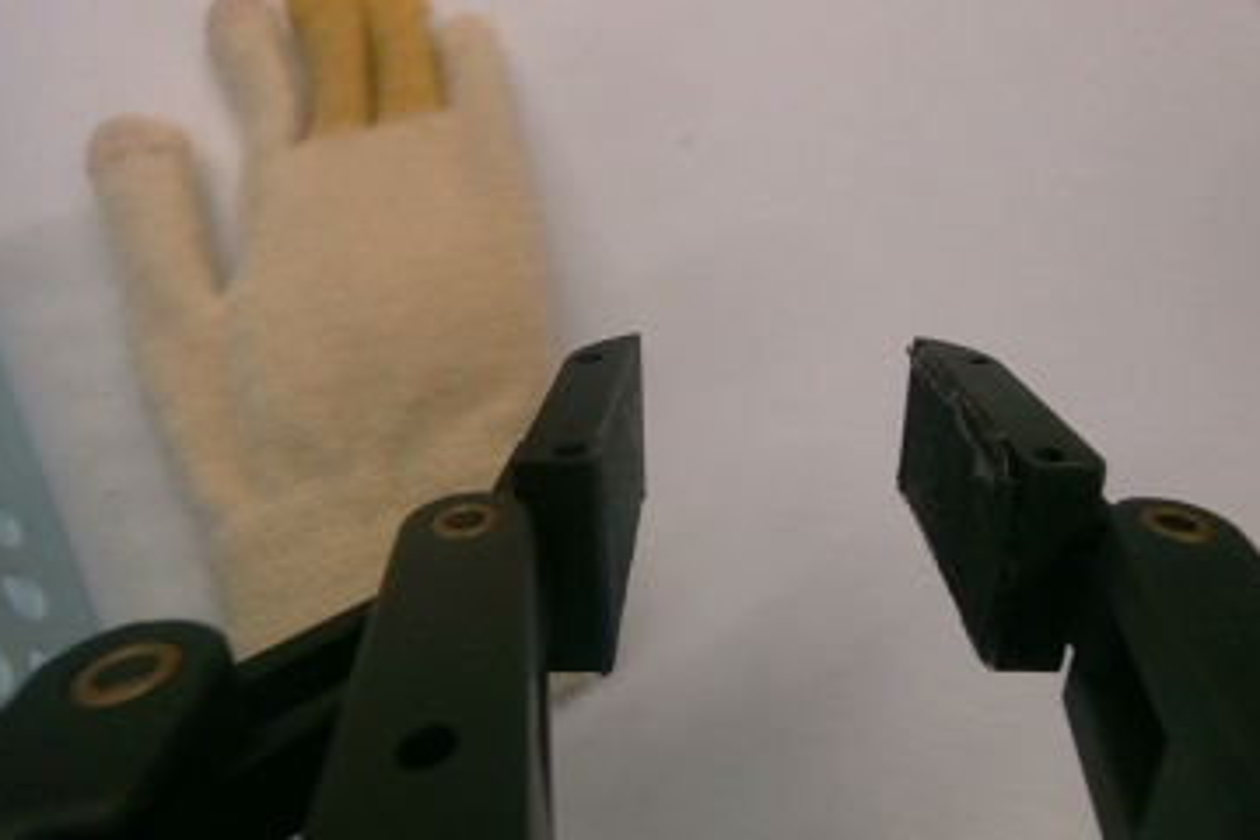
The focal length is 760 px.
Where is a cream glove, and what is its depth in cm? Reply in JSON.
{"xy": [348, 365], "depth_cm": 15.3}
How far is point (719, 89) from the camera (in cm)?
22.8
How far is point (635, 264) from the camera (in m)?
0.204
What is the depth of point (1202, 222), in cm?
24.2
